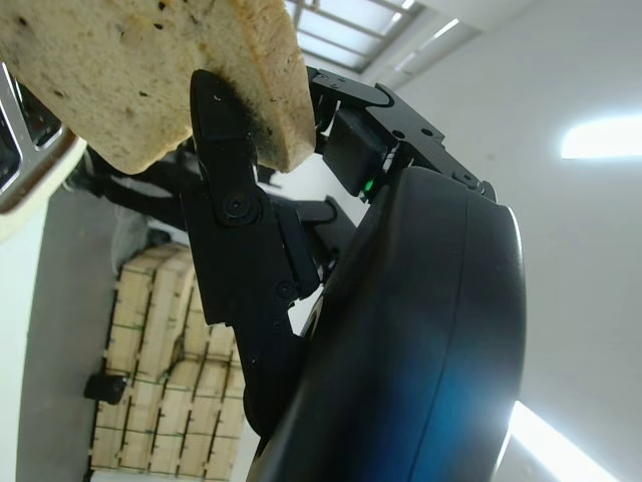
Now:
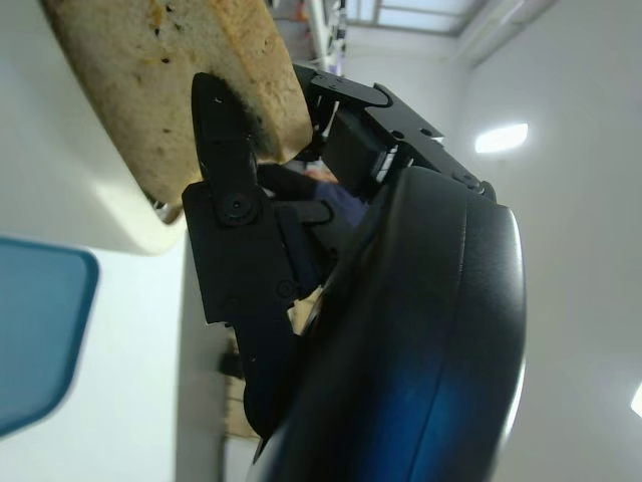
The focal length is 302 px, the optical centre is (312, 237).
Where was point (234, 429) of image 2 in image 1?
[99, 461]
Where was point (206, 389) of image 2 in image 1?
[67, 416]
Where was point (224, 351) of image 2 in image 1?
[92, 373]
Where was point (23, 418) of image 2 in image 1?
out of view
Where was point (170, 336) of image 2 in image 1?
[13, 352]
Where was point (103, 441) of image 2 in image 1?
out of view
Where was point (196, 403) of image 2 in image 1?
[53, 434]
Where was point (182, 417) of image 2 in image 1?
[34, 451]
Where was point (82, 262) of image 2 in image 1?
out of view
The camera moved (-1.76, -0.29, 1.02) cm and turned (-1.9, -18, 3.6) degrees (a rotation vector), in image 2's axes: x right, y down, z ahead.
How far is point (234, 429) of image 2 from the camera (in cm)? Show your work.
Match in image 1: (99, 461)
Lens distortion: small
Corrected for the turn = (99, 461) rotated by (1.9, 18, -3.6) degrees = (233, 425)
Parallax in y = 425 − 429 = -4 px, too small to triangulate
Depth by eye ≈ 353.2 cm
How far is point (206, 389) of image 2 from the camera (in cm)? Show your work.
Match in image 1: (67, 416)
Lens distortion: small
Corrected for the turn = (67, 416) rotated by (1.9, 18, -3.6) degrees = (207, 385)
Parallax in y = 385 − 389 = -4 px, too small to triangulate
Depth by eye ≈ 275.0 cm
